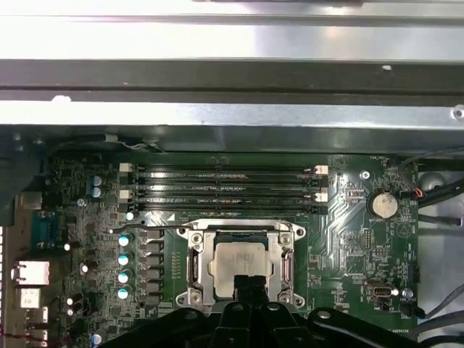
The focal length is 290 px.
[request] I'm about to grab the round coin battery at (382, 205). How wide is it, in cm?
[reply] 2.4
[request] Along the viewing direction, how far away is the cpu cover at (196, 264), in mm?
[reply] 224
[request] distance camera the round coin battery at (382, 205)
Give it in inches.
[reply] 8.8
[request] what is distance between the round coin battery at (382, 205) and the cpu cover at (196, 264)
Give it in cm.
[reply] 15.3
